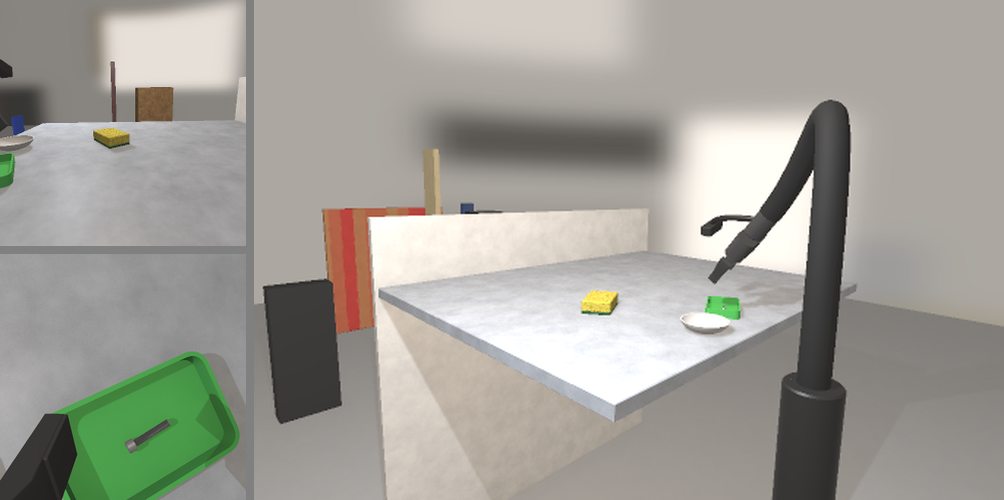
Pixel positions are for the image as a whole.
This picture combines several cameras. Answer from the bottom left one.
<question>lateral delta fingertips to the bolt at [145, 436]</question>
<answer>Estimate: 1.3 centimetres to the left.</answer>
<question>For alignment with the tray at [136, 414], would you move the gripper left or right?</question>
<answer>The answer is left.</answer>
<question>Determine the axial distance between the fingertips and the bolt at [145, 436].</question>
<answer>Around 6.1 centimetres to go.</answer>
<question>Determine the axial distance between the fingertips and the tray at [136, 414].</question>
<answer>7.5 centimetres.</answer>
